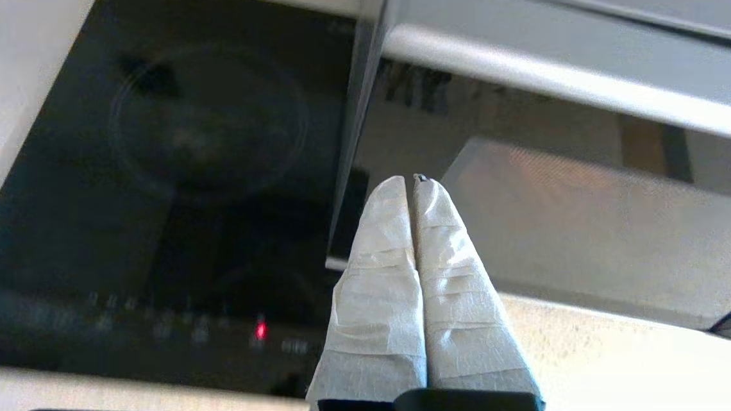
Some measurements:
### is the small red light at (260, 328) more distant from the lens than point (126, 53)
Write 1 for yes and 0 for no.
0

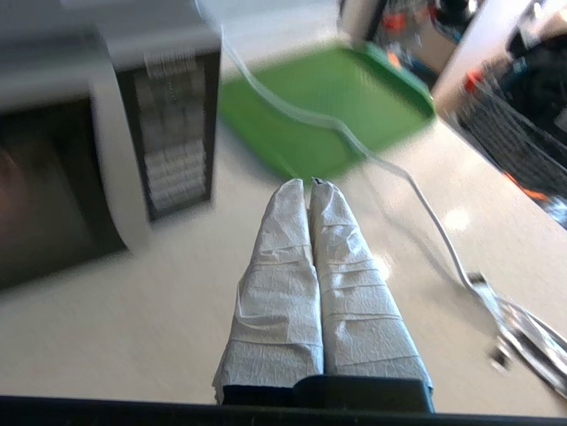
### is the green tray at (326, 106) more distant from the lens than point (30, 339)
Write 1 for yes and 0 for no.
1

